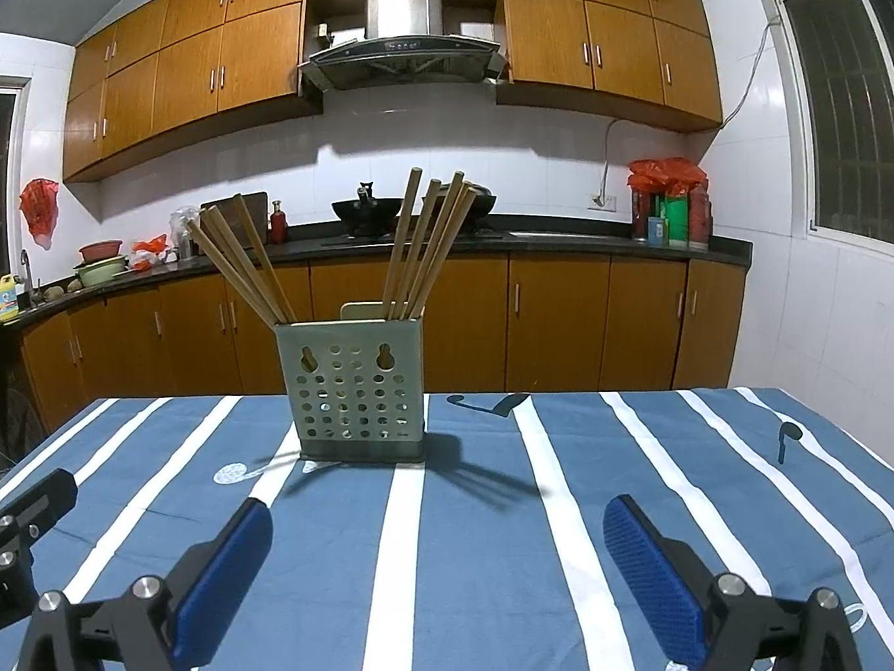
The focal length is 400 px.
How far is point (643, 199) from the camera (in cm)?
170.4
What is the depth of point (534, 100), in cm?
154.3
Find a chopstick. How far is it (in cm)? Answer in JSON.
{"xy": [399, 239], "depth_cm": 27.3}
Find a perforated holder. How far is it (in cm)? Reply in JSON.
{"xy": [351, 372], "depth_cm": 35.0}
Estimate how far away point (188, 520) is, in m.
0.29
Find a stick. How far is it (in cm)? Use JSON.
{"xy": [203, 239], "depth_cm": 25.2}
